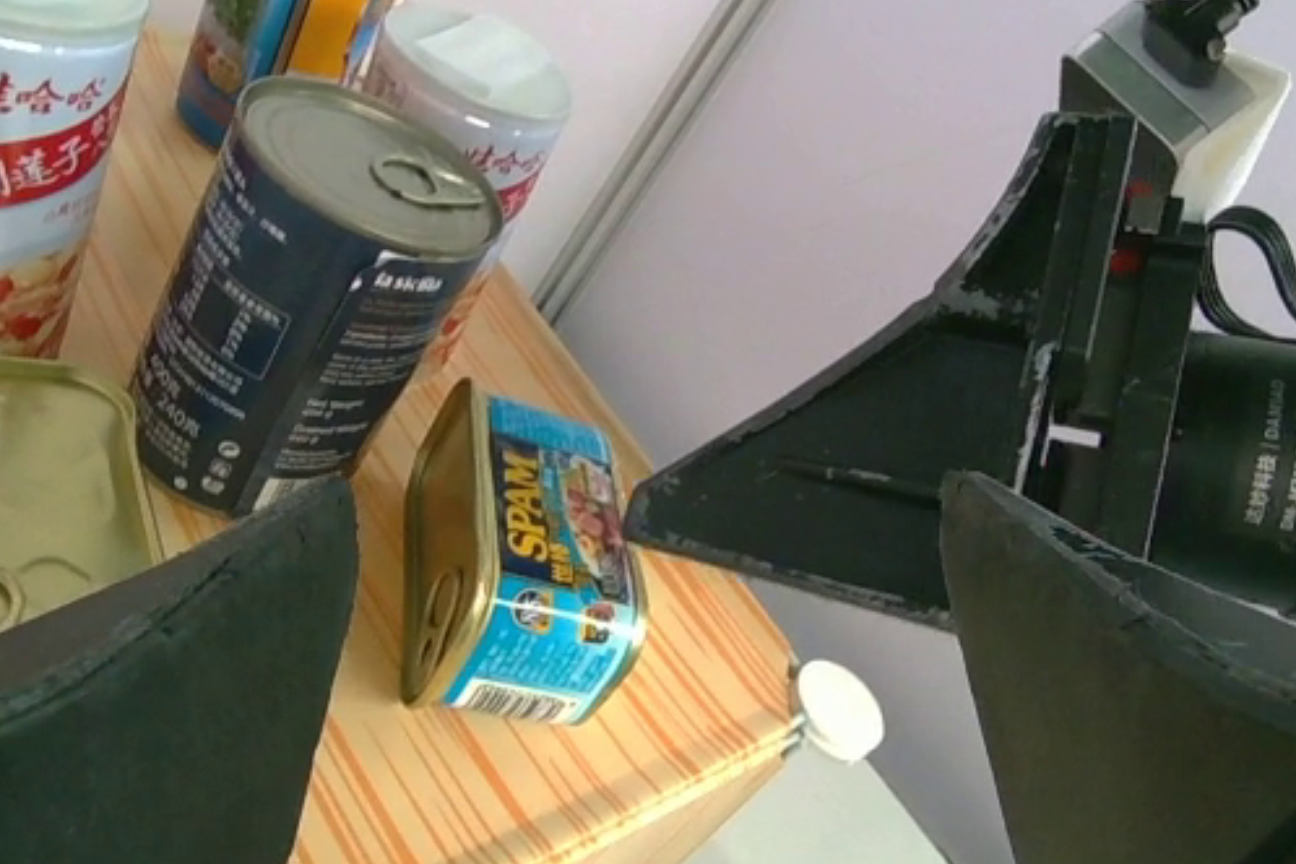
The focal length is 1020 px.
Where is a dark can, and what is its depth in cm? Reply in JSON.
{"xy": [344, 230], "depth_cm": 24.3}
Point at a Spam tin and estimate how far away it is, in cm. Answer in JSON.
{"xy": [524, 589], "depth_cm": 25.8}
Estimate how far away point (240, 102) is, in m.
0.256
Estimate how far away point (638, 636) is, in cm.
27.2
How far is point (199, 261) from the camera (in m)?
0.261
